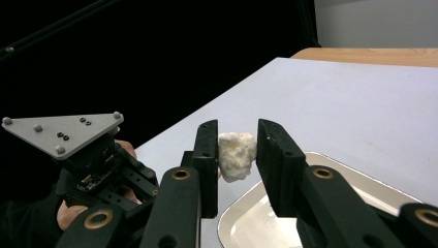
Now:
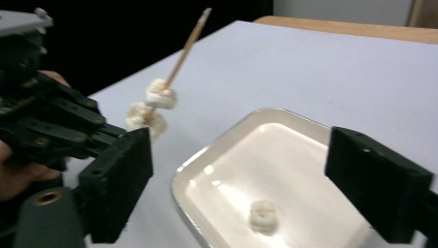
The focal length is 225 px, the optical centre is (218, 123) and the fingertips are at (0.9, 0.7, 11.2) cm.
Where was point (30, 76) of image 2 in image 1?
[109, 155]
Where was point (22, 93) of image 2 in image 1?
[104, 167]
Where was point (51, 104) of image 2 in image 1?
[122, 175]
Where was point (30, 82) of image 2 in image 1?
[109, 157]
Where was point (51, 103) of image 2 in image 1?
[122, 174]
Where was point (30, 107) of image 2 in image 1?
[108, 179]
